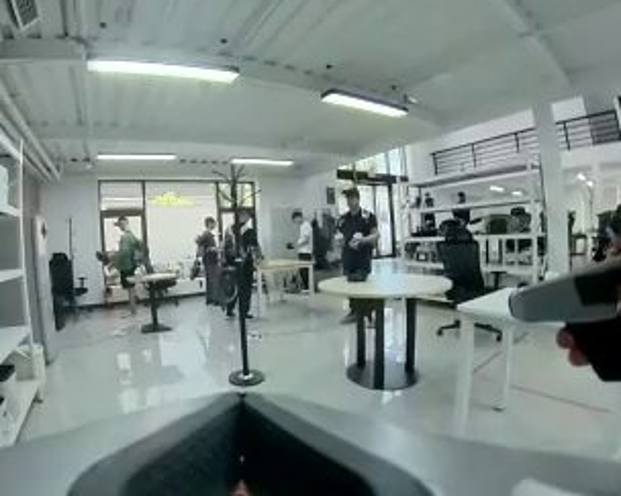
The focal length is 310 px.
In terms of depth, which comes first from the camera: the surface at (x=340, y=178) or the surface at (x=227, y=321)?
A. the surface at (x=340, y=178)
B. the surface at (x=227, y=321)

B. the surface at (x=227, y=321)

Work out how far the surface at (x=472, y=405) is from the camera's viewpoint.
A. 1.75 m
B. 0.82 m

A. 1.75 m

Going by depth from the camera, is the surface at (x=237, y=56) the nearer one relative to the surface at (x=411, y=109)?
A. No
B. Yes

B. Yes

Find which of the surface at (x=197, y=221) and the surface at (x=186, y=386) lies farther from the camera.
A. the surface at (x=186, y=386)
B. the surface at (x=197, y=221)

B. the surface at (x=197, y=221)

